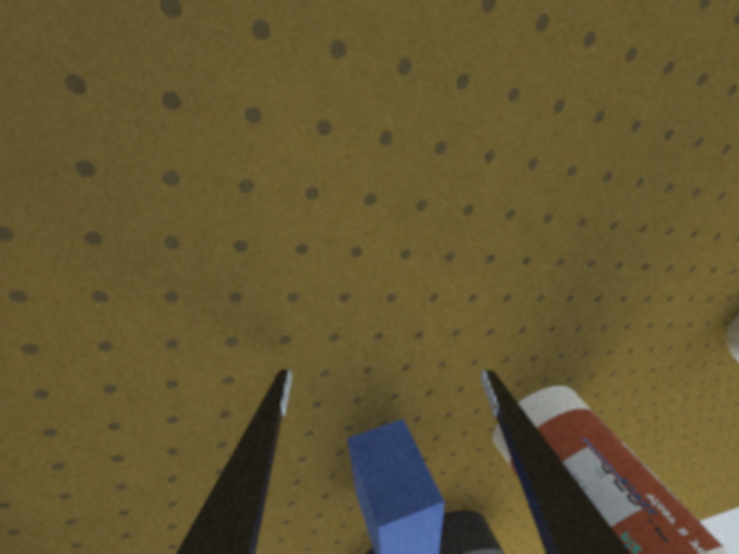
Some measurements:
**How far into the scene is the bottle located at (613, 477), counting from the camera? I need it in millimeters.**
The bottle located at (613, 477) lies at roughly 173 mm from the camera.

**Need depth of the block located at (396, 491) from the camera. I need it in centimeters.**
The block located at (396, 491) has a depth from the camera of 15.6 cm.

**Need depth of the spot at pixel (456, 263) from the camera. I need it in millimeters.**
In this image, the depth of the spot at pixel (456, 263) is roughly 140 mm.

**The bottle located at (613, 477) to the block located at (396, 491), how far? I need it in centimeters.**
distance from the bottle located at (613, 477) to the block located at (396, 491) is roughly 9.5 cm

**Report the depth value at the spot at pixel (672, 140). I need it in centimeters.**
From the lens, the spot at pixel (672, 140) is about 14.3 cm away.

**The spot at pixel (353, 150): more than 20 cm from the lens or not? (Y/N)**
N.

